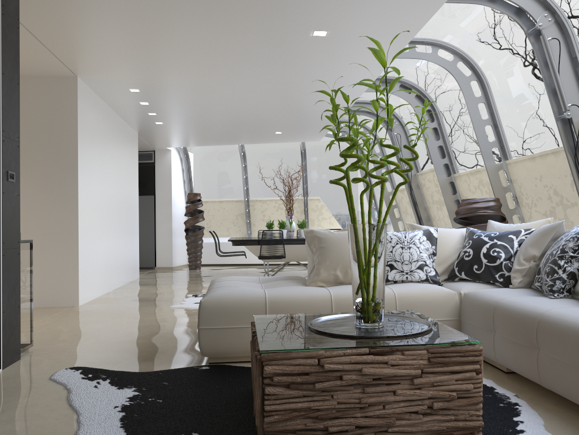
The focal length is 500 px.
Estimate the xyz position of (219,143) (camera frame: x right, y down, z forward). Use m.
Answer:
(-1.58, -1.69, 11.37)

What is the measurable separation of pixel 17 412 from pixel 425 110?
2.58 meters

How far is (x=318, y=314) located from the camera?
2.90 m

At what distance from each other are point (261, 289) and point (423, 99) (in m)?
5.31

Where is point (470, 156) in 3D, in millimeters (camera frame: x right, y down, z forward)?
(2629, -890, 7274)

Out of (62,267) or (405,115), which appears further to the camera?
(405,115)

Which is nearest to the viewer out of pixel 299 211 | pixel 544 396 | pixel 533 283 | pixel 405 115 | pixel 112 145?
pixel 544 396

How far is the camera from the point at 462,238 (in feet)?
13.8

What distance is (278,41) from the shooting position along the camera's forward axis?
5284mm

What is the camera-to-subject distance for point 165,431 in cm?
228

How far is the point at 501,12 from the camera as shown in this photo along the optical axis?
15.7 ft

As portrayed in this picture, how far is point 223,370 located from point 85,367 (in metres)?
0.96

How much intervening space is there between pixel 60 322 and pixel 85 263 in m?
1.54

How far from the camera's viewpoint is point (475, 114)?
633 centimetres

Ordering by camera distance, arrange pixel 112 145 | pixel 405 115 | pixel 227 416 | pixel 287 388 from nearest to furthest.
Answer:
pixel 287 388 → pixel 227 416 → pixel 112 145 → pixel 405 115

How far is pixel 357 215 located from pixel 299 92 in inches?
242

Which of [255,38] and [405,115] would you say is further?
[405,115]

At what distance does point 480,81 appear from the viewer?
6.36 m

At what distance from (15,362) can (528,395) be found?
11.1 ft

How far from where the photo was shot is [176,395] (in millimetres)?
2785

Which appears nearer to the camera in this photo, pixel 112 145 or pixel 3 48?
pixel 3 48

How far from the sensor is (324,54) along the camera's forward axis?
18.8ft

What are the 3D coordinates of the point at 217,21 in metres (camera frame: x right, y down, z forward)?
(-0.68, -1.86, 4.76)
